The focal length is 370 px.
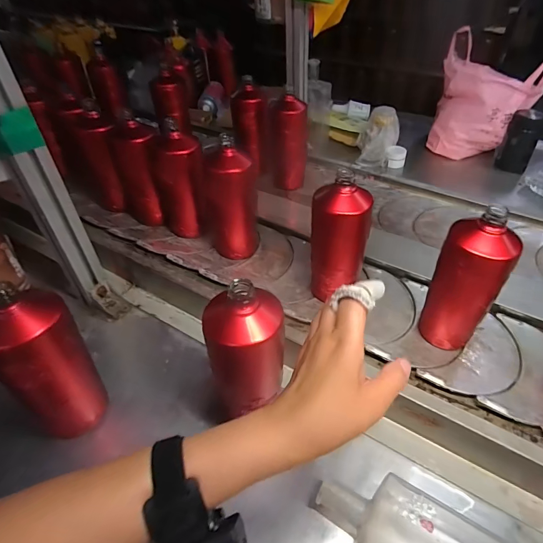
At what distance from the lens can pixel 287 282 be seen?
64.3cm

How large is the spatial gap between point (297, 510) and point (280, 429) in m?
0.20

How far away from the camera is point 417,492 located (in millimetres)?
368

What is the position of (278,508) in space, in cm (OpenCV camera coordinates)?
(0.8, 25.8, 40.5)

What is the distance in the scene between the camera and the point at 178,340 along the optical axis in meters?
0.59

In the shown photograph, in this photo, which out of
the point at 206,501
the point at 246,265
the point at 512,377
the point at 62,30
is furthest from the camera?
the point at 62,30

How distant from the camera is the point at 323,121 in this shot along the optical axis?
105.9cm

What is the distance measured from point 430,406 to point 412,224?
1.346 ft

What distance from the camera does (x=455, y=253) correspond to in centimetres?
43.0

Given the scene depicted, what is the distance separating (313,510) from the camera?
0.40 metres

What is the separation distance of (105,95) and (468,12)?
57.42 inches

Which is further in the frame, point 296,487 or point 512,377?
point 512,377

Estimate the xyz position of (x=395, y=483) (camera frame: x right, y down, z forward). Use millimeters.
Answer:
(129, 220, 376)

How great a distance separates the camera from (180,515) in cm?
24.7

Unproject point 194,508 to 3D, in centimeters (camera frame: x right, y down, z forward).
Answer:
(-5.0, 15.6, 25.0)

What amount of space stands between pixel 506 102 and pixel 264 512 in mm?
1033

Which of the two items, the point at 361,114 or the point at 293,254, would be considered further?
the point at 361,114

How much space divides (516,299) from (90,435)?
674mm

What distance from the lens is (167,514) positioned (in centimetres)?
24.3

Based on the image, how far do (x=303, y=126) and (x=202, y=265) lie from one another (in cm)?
37.5

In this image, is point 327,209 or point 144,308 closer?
point 327,209

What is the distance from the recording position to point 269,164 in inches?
34.44

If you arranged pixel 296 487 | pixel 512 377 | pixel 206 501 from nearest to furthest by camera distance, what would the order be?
pixel 206 501 < pixel 296 487 < pixel 512 377
